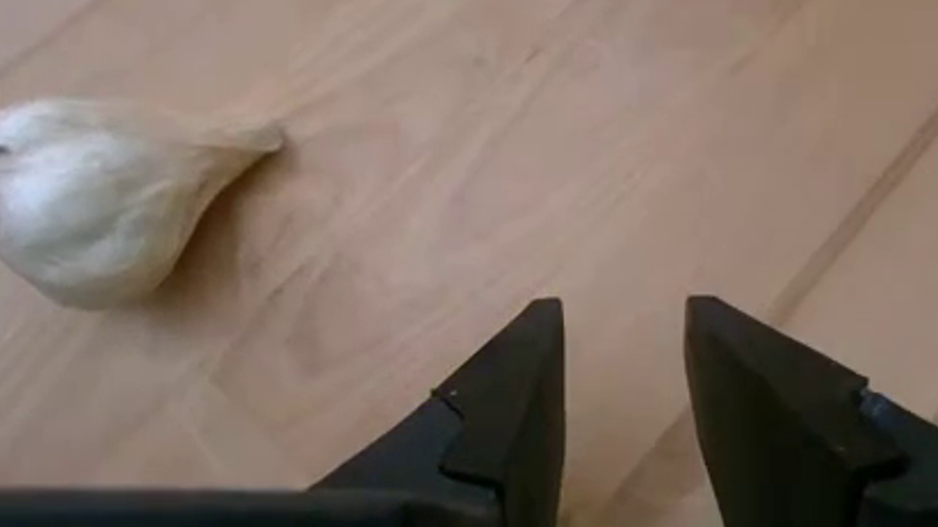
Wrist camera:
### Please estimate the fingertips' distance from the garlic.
~11.4 centimetres

